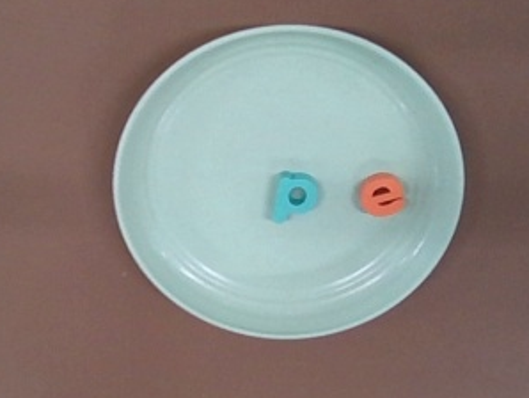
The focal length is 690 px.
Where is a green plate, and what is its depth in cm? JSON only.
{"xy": [265, 102], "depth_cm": 38.6}
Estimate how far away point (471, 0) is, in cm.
35.2
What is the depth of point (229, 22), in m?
0.368
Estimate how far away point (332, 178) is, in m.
0.406
